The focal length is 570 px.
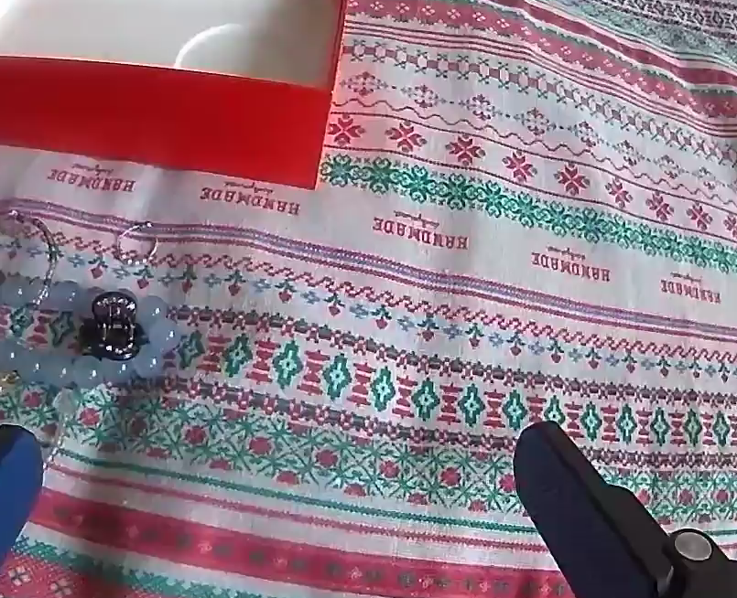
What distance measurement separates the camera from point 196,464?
17.2 centimetres

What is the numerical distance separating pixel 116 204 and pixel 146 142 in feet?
0.095

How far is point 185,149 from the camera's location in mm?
215

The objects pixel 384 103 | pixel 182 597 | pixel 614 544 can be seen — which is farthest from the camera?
pixel 384 103

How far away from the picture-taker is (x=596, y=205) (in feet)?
0.844

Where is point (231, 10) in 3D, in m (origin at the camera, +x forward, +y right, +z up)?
(0.224, -0.058, 0.129)

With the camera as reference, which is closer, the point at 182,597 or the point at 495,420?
the point at 182,597

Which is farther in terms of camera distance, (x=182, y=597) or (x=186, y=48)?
(x=186, y=48)

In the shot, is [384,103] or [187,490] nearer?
[187,490]

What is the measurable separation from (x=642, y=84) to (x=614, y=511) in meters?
0.311

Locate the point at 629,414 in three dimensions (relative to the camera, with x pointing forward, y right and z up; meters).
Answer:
(0.219, 0.112, -0.049)

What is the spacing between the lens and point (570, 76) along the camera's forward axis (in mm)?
291

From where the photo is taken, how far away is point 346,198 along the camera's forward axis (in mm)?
234

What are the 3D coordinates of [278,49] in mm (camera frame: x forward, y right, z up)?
(217, -35, 104)

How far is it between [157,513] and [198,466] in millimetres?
21

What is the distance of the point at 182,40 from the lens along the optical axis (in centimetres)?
21.3

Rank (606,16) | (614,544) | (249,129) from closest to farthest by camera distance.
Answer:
(614,544) < (249,129) < (606,16)

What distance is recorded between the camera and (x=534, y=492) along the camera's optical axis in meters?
0.104

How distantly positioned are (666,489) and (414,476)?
112 millimetres

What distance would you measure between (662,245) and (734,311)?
54 millimetres

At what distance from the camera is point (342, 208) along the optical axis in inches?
9.11

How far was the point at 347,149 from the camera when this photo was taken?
0.246 meters
